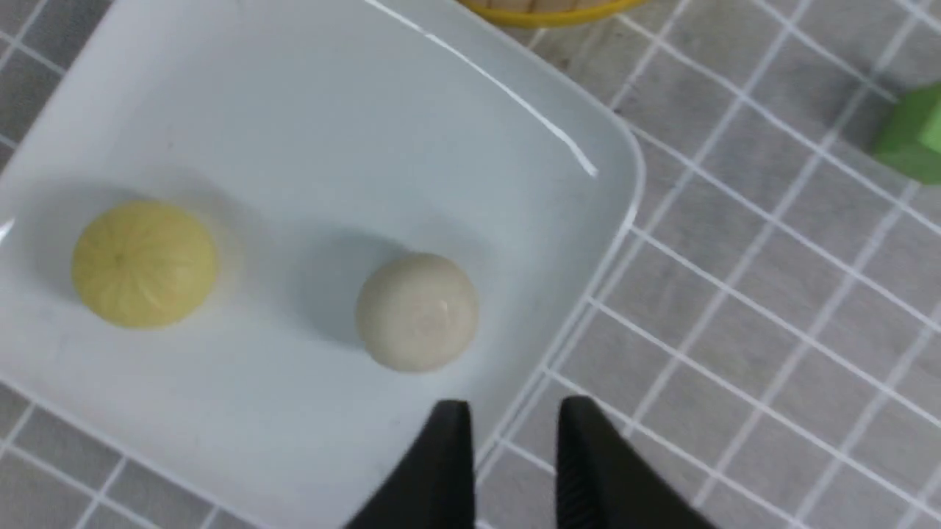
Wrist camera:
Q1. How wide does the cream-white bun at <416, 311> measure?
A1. about 5.0 cm

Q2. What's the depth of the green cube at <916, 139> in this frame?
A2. about 27.9 cm

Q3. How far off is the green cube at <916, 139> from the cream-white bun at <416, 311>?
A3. about 22.0 cm

